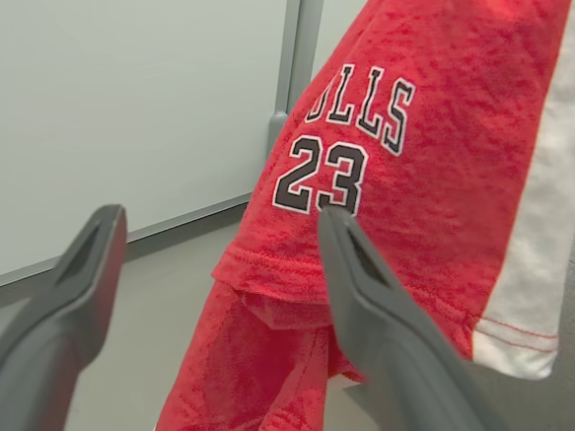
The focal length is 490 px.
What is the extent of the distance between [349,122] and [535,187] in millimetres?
66

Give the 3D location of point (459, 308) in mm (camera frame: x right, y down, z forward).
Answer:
(61, 33, 184)

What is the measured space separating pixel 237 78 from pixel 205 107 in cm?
7.1

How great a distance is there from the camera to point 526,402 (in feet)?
1.537

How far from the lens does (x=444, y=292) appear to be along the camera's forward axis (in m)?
0.182

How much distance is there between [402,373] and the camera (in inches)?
2.96

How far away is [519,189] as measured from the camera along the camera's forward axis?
173 mm

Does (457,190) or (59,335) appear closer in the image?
(59,335)

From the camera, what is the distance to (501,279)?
0.181 m

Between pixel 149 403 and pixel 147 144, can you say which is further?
pixel 147 144

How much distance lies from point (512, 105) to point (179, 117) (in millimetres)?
618

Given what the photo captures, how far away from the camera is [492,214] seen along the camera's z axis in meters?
0.176

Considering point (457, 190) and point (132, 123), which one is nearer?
point (457, 190)

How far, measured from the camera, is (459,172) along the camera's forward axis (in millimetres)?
172

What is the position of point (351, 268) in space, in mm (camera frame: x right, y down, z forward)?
(12, 10, 91)

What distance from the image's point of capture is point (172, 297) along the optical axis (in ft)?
2.557

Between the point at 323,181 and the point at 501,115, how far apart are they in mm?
64

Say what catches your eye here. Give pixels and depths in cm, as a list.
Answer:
- hanging jersey (464, 104): 16.7 cm
